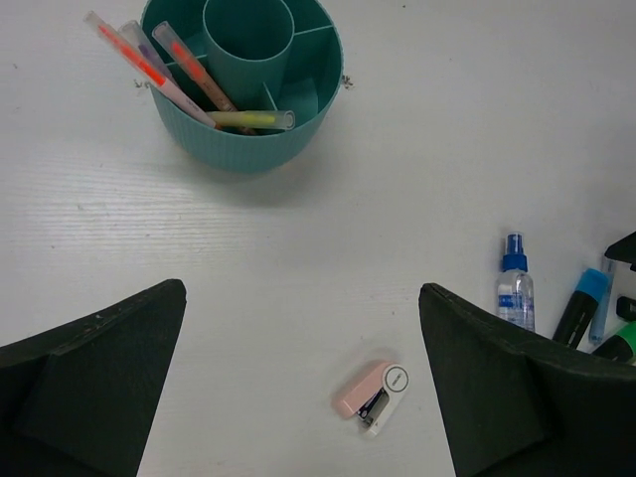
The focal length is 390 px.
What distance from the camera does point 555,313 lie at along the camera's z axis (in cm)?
40.8

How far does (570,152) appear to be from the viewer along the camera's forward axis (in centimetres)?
46.0

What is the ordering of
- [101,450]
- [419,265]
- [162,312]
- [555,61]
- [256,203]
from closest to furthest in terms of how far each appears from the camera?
[101,450] < [162,312] < [256,203] < [419,265] < [555,61]

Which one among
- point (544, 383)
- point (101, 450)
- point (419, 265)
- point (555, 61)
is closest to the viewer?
point (544, 383)

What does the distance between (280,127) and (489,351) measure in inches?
8.60

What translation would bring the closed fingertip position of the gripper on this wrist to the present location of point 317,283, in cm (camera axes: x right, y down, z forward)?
(0.8, 1.9, 20.6)

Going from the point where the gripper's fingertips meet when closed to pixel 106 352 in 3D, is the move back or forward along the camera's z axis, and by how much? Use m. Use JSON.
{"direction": "back", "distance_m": 0.053}

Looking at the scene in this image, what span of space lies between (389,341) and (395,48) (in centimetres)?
31.8

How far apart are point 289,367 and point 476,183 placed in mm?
275

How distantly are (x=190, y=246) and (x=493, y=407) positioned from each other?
292 millimetres

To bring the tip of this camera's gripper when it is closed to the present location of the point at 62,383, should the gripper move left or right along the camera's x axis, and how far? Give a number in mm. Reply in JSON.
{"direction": "left", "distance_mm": 47}

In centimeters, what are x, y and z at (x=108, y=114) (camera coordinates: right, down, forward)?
(-18.3, -11.6, 34.3)

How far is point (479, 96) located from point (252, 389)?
0.398 meters

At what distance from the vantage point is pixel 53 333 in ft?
0.301

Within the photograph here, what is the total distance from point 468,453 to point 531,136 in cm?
44.8

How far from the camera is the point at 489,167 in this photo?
428mm

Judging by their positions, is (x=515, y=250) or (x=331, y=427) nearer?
(x=331, y=427)

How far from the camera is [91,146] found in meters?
0.334

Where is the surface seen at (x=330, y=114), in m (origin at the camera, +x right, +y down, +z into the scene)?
(0.016, -0.132, 0.395)

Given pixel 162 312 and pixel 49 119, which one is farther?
pixel 49 119

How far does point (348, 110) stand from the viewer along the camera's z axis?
15.80 inches

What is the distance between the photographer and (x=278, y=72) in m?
0.279

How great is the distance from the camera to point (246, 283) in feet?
1.118

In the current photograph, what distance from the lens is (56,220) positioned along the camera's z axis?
0.316 m

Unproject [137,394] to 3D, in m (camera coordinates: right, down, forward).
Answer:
(-0.051, 0.043, 0.112)

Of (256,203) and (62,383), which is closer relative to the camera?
(62,383)

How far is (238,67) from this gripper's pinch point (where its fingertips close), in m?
0.182
